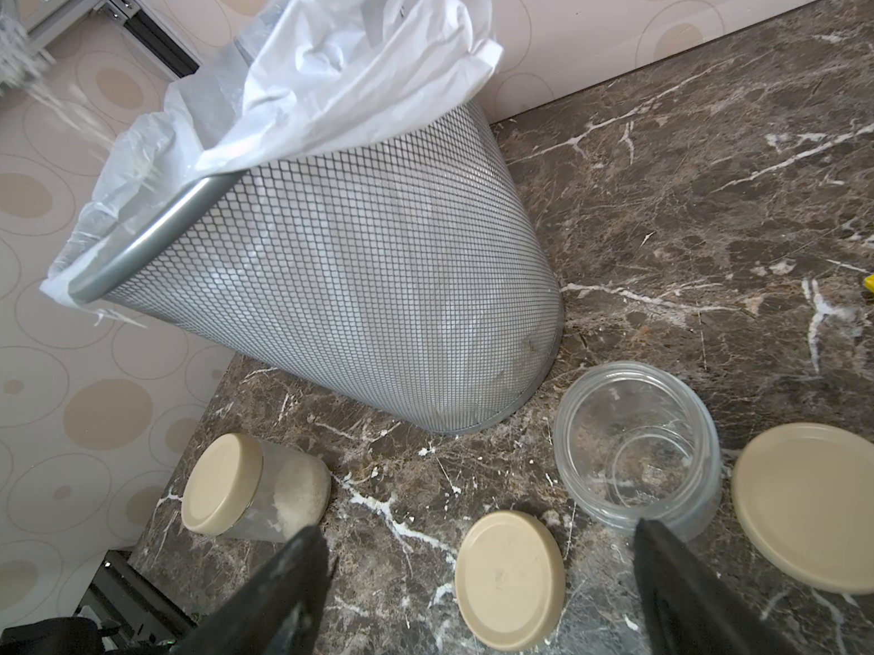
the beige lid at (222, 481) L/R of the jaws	left
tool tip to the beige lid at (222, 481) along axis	7.1 inches
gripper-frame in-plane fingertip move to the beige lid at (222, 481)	left 9.2 inches, down 7.0 inches
